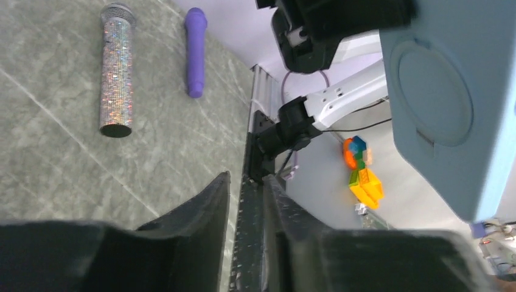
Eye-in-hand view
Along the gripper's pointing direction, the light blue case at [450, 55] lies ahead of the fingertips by 7 mm.
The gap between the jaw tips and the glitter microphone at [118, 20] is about 392 mm.
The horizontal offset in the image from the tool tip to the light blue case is 77 mm to the right.
